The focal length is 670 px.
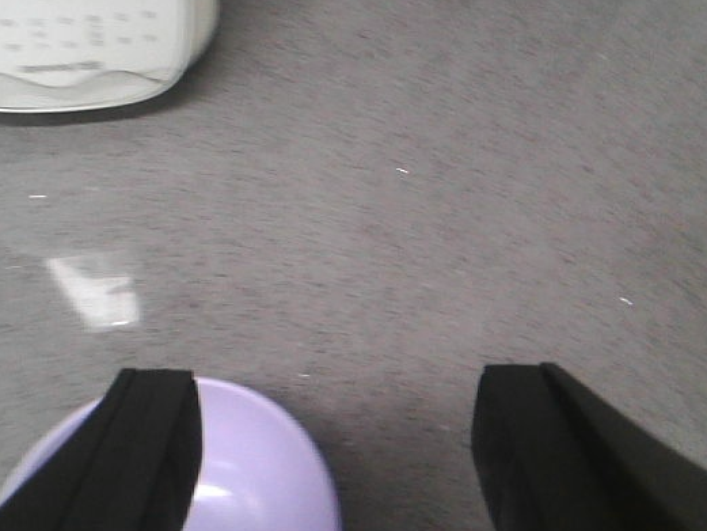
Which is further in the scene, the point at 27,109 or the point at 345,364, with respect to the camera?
the point at 27,109

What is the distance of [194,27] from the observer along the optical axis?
400mm

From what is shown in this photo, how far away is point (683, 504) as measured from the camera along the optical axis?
0.248 ft

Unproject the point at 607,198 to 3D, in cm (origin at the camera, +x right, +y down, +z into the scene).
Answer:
(17.6, -4.7, 47.0)

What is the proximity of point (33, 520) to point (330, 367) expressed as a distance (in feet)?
0.972

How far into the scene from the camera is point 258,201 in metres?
0.422

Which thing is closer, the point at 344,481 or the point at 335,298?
the point at 344,481

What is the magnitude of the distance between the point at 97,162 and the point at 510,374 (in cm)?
37.0

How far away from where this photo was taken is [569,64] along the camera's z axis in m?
0.543

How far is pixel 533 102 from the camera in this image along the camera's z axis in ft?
1.678

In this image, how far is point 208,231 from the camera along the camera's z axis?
40.4 centimetres

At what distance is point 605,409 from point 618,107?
0.481 metres

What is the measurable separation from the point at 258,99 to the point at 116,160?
0.108 metres

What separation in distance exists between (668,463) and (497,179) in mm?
393

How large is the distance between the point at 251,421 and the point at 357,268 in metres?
0.135

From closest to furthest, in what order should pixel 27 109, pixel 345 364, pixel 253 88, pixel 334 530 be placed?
pixel 334 530 < pixel 345 364 < pixel 27 109 < pixel 253 88

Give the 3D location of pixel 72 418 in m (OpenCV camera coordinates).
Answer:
(-0.115, 0.063, 0.278)

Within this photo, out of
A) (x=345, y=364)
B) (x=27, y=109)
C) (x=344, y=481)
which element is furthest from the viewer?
(x=27, y=109)

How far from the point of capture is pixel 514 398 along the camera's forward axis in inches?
4.10

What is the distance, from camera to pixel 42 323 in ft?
1.175

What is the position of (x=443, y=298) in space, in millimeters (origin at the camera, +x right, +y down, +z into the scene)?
(54, 19, 406)

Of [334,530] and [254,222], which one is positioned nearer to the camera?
[334,530]

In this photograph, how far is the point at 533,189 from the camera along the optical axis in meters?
0.464
